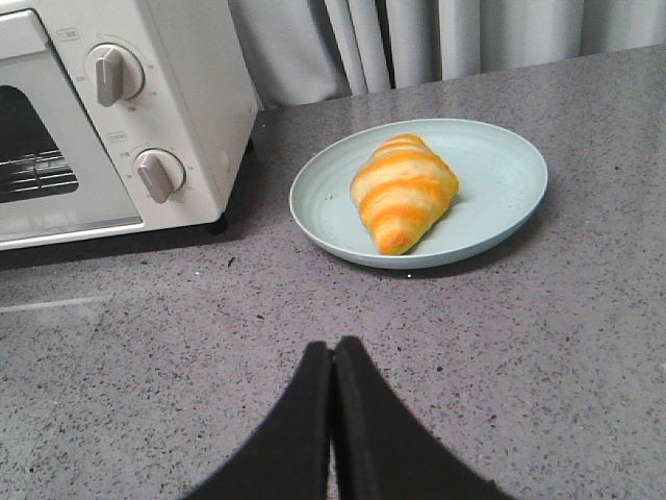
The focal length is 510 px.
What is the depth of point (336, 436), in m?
0.09
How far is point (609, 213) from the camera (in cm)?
36.7
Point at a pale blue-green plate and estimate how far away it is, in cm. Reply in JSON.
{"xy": [501, 171], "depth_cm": 42.3}
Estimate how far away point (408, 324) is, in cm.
31.9
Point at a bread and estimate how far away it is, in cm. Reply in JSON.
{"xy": [401, 192], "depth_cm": 36.7}
